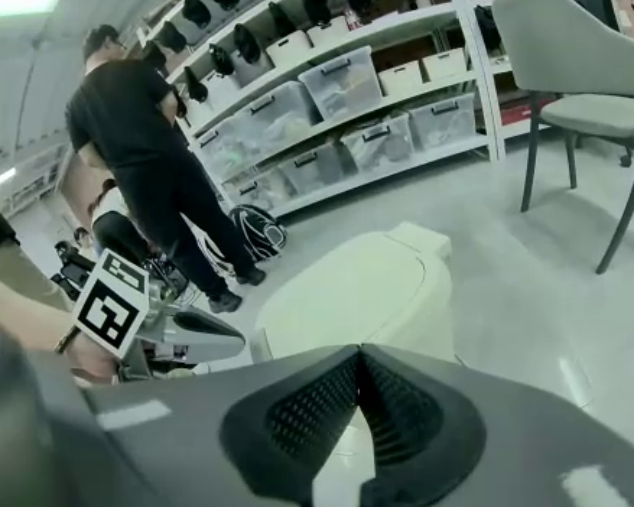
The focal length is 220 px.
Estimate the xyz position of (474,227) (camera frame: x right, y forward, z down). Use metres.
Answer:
(0.658, 0.766, -0.106)

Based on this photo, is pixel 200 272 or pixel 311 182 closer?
pixel 200 272

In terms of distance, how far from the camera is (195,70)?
1203 mm

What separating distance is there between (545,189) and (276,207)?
173.6cm

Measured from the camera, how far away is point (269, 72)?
1088mm

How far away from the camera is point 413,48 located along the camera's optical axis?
1.17 m

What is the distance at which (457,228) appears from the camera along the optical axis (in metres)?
0.82

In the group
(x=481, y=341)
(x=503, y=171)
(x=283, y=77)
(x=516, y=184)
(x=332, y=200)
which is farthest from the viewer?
(x=332, y=200)

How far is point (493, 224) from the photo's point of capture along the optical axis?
71.3cm

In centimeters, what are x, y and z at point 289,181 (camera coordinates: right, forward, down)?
(-21.4, 159.2, -53.1)

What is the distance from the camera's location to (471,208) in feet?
2.81

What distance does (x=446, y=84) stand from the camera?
887 millimetres

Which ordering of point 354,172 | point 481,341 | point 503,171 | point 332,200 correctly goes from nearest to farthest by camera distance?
point 481,341 → point 503,171 → point 354,172 → point 332,200

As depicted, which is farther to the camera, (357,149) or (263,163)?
(263,163)

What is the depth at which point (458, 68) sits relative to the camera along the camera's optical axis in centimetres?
82.3

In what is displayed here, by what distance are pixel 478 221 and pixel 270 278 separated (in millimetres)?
1132

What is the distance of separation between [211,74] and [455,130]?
1.61 metres

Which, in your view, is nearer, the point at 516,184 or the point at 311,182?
the point at 516,184

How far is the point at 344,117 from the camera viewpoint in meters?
1.14

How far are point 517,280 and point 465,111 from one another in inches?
42.81

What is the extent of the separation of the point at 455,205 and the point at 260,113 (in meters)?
1.25

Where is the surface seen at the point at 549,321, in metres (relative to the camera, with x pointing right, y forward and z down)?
(0.597, 0.367, 0.196)

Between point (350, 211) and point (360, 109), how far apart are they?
25.97 inches
